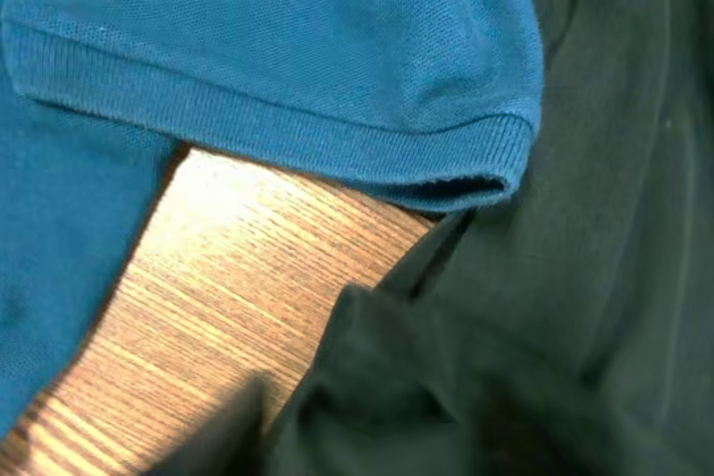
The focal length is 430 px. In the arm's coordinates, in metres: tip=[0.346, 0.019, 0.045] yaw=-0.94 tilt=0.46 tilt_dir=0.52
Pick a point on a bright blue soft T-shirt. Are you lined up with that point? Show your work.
Bright blue soft T-shirt: pixel (373, 94)
Where the gripper would land: (364, 339)
Offset right in the picture ≈ 0.001 m
Offset up in the picture ≈ 0.079 m
Picture right, in the arm's axes = (cos(yaw), sin(yaw)) = (cos(-0.94), sin(-0.94)) = (0.590, -0.808)
Picture up, in the arm's axes = (-sin(yaw), cos(yaw)) = (0.808, 0.590)
Move = offset right × picture right + offset up × picture up = 0.001 × (0.590, -0.808) + 0.079 × (0.808, 0.590) = (0.064, 0.046) m
Target = tip + move = (0.346, 0.019) + (0.064, 0.046) = (0.410, 0.065) m
Distance to move = √(0.064² + 0.046²) = 0.079 m
Lined up (within 0.02 m)? 0.079 ≥ 0.02, so no
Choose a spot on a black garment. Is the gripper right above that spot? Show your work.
Black garment: pixel (567, 344)
Where the gripper would land: (364, 339)
Offset right in the picture ≈ 0.071 m
Offset up in the picture ≈ -0.002 m
Picture right, in the arm's axes = (cos(yaw), sin(yaw)) = (cos(-0.94), sin(-0.94)) = (0.590, -0.808)
Picture up, in the arm's axes = (-sin(yaw), cos(yaw)) = (0.808, 0.590)
Move = offset right × picture right + offset up × picture up = 0.071 × (0.590, -0.808) + (-0.002) × (0.808, 0.590) = (0.040, -0.059) m
Target = tip + move = (0.346, 0.019) + (0.040, -0.059) = (0.386, -0.040) m
Distance to move = √(0.040² + (-0.059)²) = 0.071 m
Lined up (within 0.02 m)? 0.071 ≥ 0.02, so no
